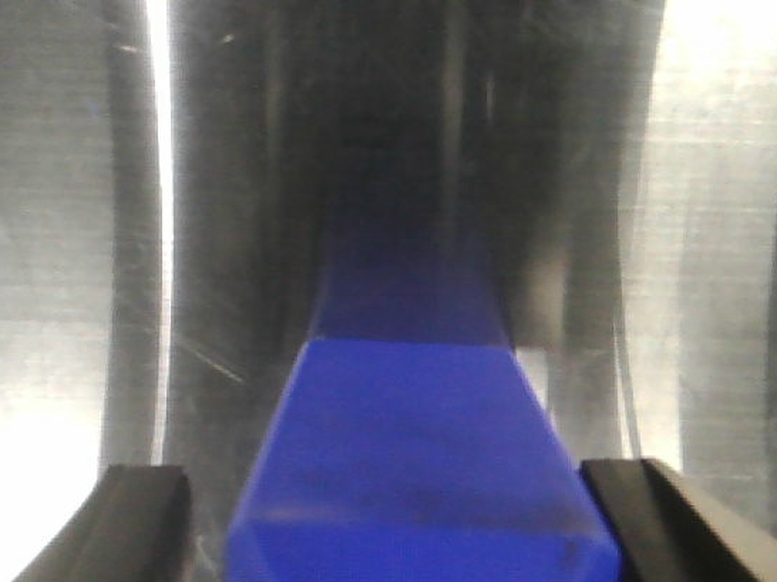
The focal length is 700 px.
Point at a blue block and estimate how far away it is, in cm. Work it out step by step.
Position in the image: (419, 540)
Edges: (238, 510), (595, 510)
Apparent size = 595 - 238 = 357 px
True size ≈ 4.3 cm
Depth = focal length * true size / apparent size = 700 * 4.3 / 357 = 8.4 cm
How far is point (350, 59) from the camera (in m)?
0.134
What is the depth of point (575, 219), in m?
0.140
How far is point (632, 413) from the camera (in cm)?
15.0
